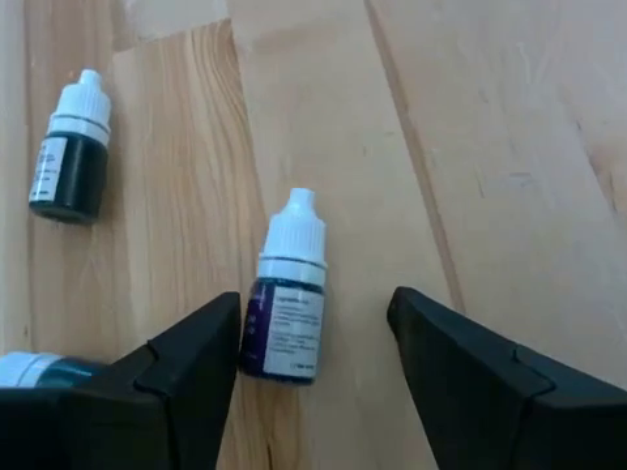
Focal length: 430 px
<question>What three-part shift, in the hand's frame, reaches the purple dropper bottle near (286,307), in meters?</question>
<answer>0.009 metres to the left; 0.008 metres up; 0.012 metres back.</answer>
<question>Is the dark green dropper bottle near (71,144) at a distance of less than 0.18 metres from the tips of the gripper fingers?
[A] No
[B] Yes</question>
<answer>[B] Yes</answer>
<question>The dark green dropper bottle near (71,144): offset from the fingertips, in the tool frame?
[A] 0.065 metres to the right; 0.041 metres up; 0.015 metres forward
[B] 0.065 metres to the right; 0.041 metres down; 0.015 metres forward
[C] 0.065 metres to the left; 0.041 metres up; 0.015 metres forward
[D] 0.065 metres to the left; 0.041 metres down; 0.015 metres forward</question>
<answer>[C] 0.065 metres to the left; 0.041 metres up; 0.015 metres forward</answer>
